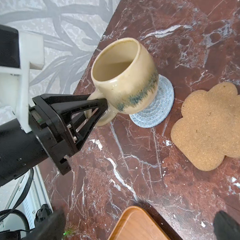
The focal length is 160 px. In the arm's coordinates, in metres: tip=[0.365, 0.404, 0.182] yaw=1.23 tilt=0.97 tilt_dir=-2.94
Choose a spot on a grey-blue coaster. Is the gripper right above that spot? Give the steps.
Grey-blue coaster: at (162, 101)
Where the gripper would land: (205, 197)
Error right in the image: about -0.053 m
Error up in the image: about 0.154 m
Image right, in the arm's axes = (cos(yaw), sin(yaw)) = (cos(1.23), sin(1.23)) = (0.334, 0.942)
Image up, in the arm's axes = (-sin(yaw), cos(yaw)) = (-0.942, 0.334)
Move = error right * image right + error up * image up = -0.053 * (0.334, 0.942) + 0.154 * (-0.942, 0.334) = (-0.163, 0.002) m
Goal = tip + move = (0.365, 0.404) + (-0.163, 0.002) = (0.202, 0.406) m
Distance to move = sqrt((-0.163)^2 + 0.002^2) = 0.163 m
Lined up (within 0.02 m)? 0.163 >= 0.02, so no
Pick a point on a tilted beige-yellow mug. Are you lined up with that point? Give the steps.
Tilted beige-yellow mug: at (124, 77)
Where the gripper would land: (205, 197)
Error right in the image: about -0.051 m
Error up in the image: about 0.140 m
Image right, in the arm's axes = (cos(yaw), sin(yaw)) = (cos(1.23), sin(1.23)) = (0.334, 0.942)
Image up, in the arm's axes = (-sin(yaw), cos(yaw)) = (-0.942, 0.334)
Move = error right * image right + error up * image up = -0.051 * (0.334, 0.942) + 0.140 * (-0.942, 0.334) = (-0.149, -0.001) m
Goal = tip + move = (0.365, 0.404) + (-0.149, -0.001) = (0.216, 0.403) m
Distance to move = sqrt((-0.149)^2 + (-0.001)^2) = 0.149 m
Lined up (within 0.02 m)? 0.149 >= 0.02, so no
